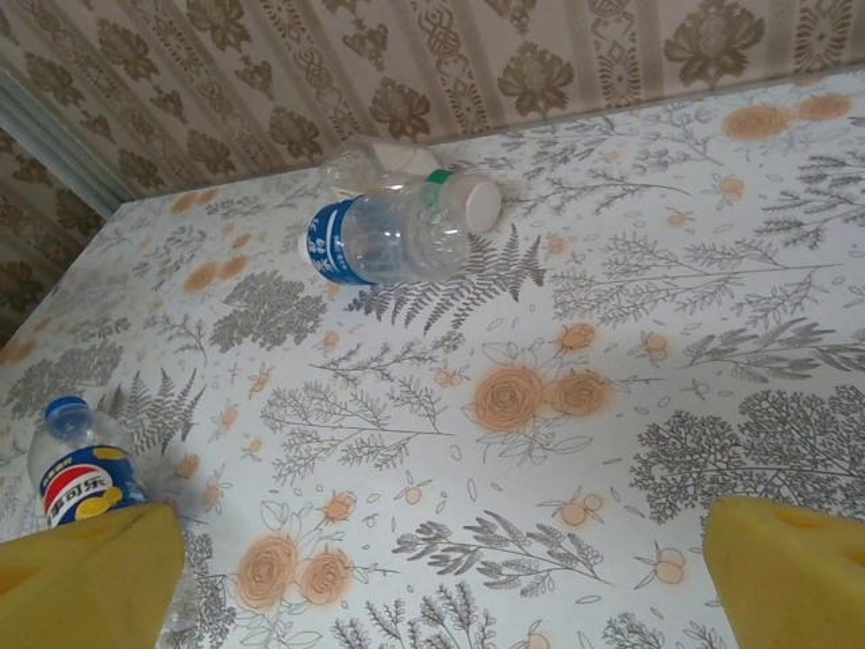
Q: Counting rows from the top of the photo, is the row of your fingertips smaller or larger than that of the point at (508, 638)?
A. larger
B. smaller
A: B. smaller
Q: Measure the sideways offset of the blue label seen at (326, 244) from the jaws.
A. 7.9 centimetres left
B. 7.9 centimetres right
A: A. 7.9 centimetres left
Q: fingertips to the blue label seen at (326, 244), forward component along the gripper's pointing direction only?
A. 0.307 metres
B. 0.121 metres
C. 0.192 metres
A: A. 0.307 metres
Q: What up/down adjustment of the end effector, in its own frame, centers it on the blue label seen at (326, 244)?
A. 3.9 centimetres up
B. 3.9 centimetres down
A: B. 3.9 centimetres down
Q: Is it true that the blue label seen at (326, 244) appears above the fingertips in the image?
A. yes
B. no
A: A. yes
